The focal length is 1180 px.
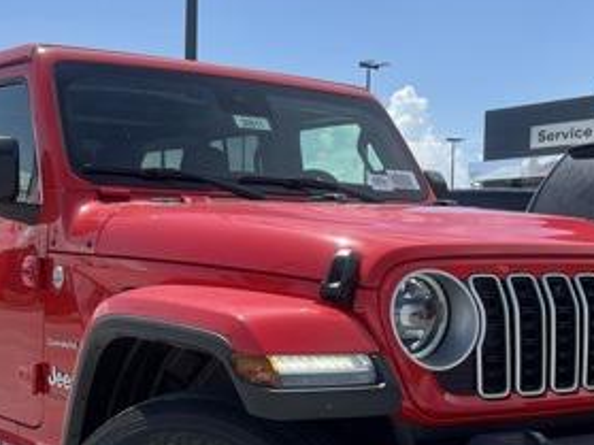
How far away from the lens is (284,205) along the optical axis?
3.78 meters

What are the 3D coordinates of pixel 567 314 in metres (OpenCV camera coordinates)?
(0.72, 0.24, 3.09)

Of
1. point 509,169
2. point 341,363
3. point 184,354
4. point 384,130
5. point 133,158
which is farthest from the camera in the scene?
point 509,169

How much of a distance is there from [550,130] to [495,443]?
26.4 m

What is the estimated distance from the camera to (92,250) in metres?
3.69

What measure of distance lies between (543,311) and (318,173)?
1614 mm

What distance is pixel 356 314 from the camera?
111 inches

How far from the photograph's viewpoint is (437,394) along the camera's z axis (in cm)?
281

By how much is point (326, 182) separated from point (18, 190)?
3.70ft

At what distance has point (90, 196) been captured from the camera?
3.92 m

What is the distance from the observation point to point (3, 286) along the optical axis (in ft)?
13.9

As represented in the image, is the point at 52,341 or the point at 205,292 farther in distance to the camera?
the point at 52,341

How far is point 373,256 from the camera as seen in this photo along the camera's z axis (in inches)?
112

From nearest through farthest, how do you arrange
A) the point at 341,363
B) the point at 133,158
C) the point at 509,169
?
the point at 341,363
the point at 133,158
the point at 509,169

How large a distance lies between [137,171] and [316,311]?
145 cm

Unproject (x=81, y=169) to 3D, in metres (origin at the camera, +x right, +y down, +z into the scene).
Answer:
(-0.72, -0.18, 3.99)

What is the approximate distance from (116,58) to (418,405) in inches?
84.0

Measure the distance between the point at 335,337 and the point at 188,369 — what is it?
0.76 metres

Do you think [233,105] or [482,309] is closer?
[482,309]

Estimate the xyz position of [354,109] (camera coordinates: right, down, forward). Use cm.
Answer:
(24, -47, 494)

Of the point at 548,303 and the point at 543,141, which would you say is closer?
the point at 548,303

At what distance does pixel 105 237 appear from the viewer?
11.9ft

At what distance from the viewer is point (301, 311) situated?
9.17 ft
